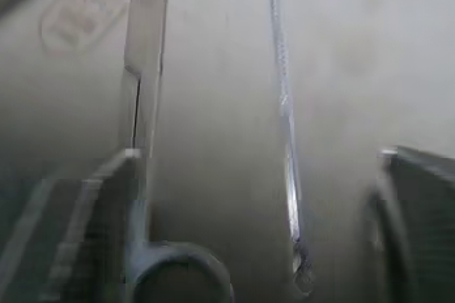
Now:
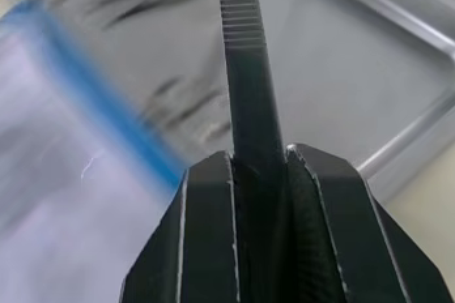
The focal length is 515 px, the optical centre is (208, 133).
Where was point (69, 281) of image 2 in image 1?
out of view
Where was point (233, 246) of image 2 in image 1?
on the gripper
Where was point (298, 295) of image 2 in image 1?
on the gripper
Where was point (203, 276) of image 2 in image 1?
on the gripper
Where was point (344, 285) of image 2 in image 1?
on the gripper
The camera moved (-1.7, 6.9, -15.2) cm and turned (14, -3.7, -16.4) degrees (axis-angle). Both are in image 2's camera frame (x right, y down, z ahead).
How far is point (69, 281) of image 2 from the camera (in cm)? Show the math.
In image 1: out of view, so can't triangulate
Depth ≈ 17.8 cm
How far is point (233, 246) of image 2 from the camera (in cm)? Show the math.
In image 1: it moves with the camera, so can't triangulate
Depth ≈ 6.5 cm
